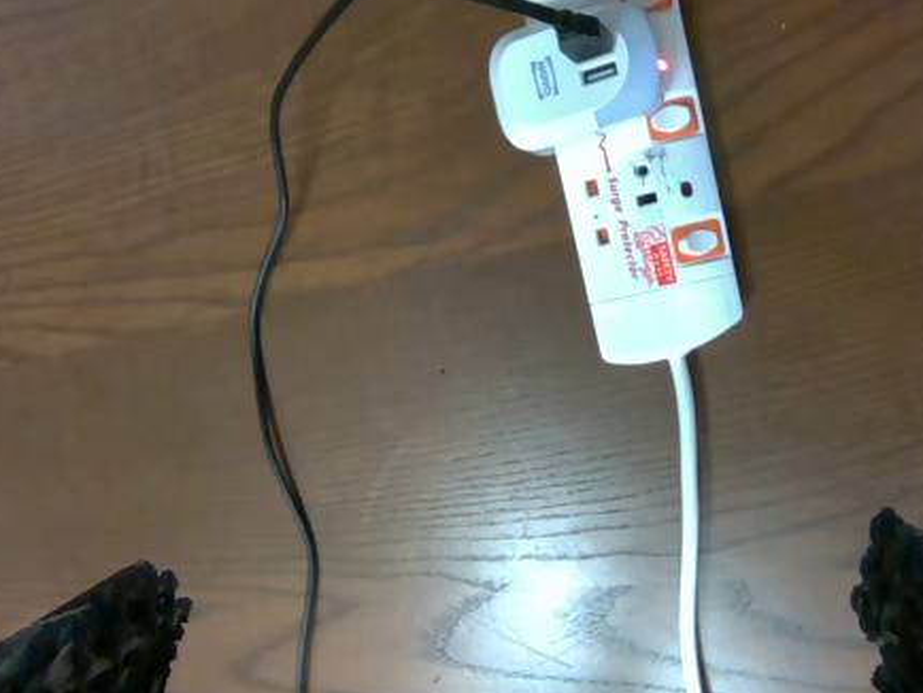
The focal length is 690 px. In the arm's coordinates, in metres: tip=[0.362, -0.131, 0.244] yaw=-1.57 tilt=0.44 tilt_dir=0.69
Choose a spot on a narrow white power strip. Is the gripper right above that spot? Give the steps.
Narrow white power strip: at (602, 111)
Going straight down, the gripper lands at: (640, 368)
Error right in the image ≈ -0.012 m
Error up in the image ≈ 0.110 m
Image right, in the arm's axes = (cos(yaw), sin(yaw)) = (cos(-1.57), sin(-1.57)) = (0.001, -1.000)
Image up, in the arm's axes = (-sin(yaw), cos(yaw)) = (1.000, 0.001)
Move = error right × image right + error up × image up = -0.012 × (0.001, -1.000) + 0.110 × (1.000, 0.001) = (0.110, 0.012) m
Goal = tip + move = (0.362, -0.131) + (0.110, 0.012) = (0.472, -0.119) m
Distance to move = √(0.110² + 0.012²) = 0.111 m
Lined up (within 0.02 m)? 0.111 ≥ 0.02, so no
